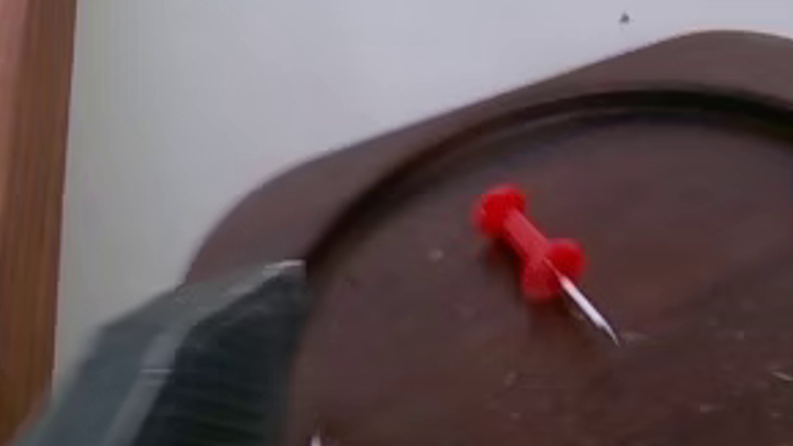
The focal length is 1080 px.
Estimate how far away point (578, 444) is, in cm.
11.2
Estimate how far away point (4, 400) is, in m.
0.115
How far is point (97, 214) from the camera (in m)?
0.139
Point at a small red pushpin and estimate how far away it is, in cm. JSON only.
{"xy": [553, 264], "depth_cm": 12.5}
